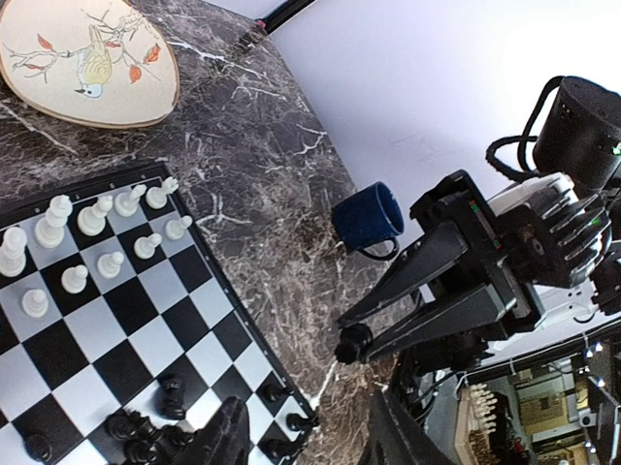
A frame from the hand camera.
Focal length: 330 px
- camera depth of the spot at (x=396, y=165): 69.1 centimetres
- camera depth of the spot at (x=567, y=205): 9.0 centimetres
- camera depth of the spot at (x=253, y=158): 41.2 centimetres
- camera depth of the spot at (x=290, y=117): 54.8 centimetres
